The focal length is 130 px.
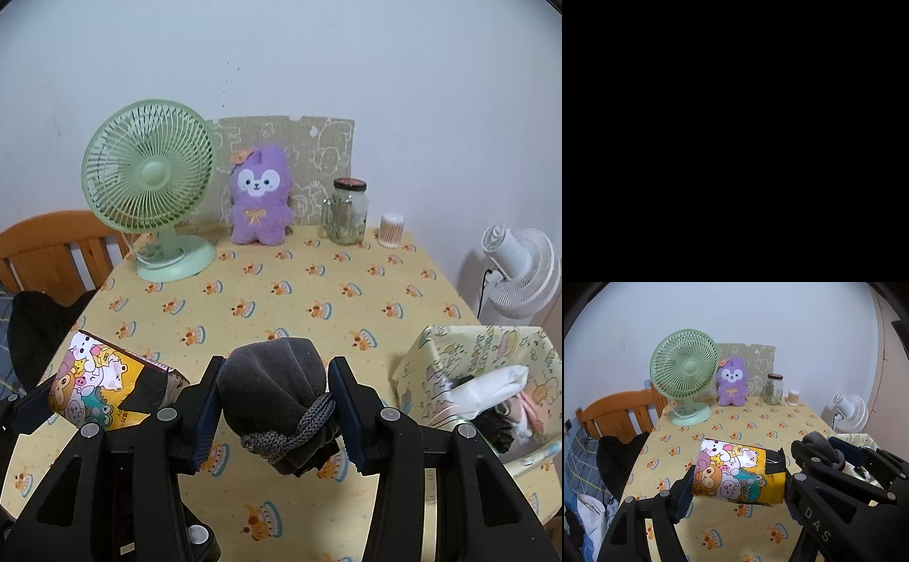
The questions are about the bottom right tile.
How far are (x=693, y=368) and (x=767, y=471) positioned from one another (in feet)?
1.09

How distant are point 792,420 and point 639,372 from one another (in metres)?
0.77

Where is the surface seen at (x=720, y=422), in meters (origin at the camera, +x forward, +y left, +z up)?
(0.473, 0.062, 0.035)

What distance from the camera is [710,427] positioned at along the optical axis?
446 millimetres

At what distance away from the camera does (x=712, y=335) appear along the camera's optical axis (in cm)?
47.8

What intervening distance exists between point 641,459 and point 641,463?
18mm

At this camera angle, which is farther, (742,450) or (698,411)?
(698,411)

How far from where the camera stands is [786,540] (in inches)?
6.45

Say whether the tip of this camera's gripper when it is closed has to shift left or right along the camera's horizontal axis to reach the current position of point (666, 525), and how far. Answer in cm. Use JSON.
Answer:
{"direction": "left", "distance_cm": 3.4}

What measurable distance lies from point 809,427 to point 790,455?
0.623 feet

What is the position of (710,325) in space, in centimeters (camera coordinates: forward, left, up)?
(44.5, 12.0, 48.5)

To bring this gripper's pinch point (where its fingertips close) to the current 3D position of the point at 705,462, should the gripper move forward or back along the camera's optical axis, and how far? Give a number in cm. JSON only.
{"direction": "back", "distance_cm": 3.0}

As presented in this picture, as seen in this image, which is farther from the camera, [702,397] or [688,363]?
[702,397]

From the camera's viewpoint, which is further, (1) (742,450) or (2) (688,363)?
(2) (688,363)

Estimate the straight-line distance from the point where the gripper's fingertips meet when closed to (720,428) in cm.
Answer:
32.3

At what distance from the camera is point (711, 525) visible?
0.19 m

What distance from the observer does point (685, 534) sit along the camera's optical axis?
172 millimetres

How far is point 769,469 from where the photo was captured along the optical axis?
0.10m

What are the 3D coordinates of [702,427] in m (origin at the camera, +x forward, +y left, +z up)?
(0.449, 0.120, 0.018)

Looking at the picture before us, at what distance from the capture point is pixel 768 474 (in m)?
0.09

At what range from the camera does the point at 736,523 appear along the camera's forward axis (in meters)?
0.20

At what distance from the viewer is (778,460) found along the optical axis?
4.13 inches

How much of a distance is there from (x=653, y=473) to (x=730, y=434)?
255 mm

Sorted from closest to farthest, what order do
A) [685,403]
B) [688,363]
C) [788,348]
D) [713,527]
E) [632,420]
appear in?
[713,527] < [688,363] < [685,403] < [788,348] < [632,420]

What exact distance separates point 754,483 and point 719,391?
52.8cm

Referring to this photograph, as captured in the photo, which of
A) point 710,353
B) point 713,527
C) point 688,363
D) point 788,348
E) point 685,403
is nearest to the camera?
point 713,527

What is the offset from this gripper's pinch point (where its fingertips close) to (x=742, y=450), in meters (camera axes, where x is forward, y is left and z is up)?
(-0.022, -0.004, 0.020)
